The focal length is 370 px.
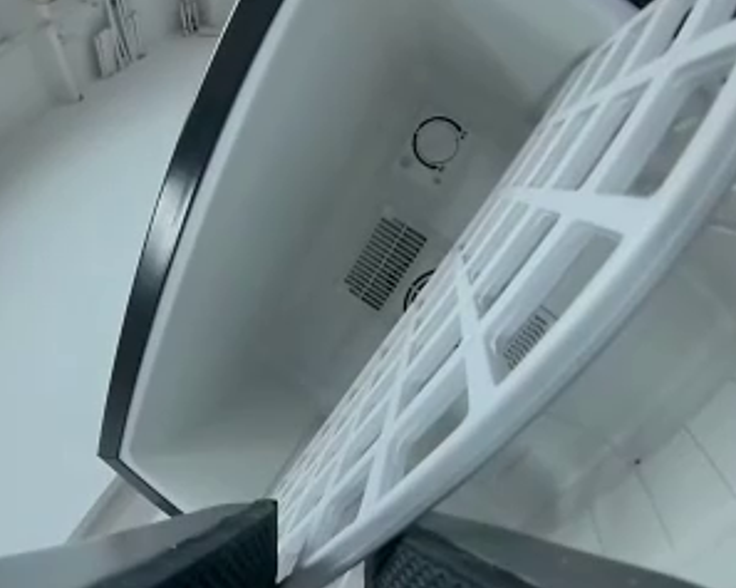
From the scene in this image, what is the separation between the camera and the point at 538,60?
0.551 feet

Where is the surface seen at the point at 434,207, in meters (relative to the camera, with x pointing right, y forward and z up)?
(0.062, 0.340, 0.080)

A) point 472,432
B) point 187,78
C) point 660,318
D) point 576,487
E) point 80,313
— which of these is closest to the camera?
point 472,432

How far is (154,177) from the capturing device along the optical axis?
143.2cm

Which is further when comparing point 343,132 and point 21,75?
point 21,75

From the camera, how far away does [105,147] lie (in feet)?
4.743

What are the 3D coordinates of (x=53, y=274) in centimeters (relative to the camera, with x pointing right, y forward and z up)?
(-119.4, 114.7, 9.2)

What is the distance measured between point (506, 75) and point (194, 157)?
0.633 ft

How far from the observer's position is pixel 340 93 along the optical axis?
205 millimetres

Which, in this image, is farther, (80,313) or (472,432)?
(80,313)

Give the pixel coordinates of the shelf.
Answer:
(586,239)

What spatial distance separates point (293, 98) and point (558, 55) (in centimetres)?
12.6

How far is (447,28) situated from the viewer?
195 mm

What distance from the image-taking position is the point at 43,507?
826 millimetres

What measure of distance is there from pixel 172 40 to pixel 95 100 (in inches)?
26.30

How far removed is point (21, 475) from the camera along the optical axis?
84.2 cm

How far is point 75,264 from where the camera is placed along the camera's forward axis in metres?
1.186

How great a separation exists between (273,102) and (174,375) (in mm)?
183
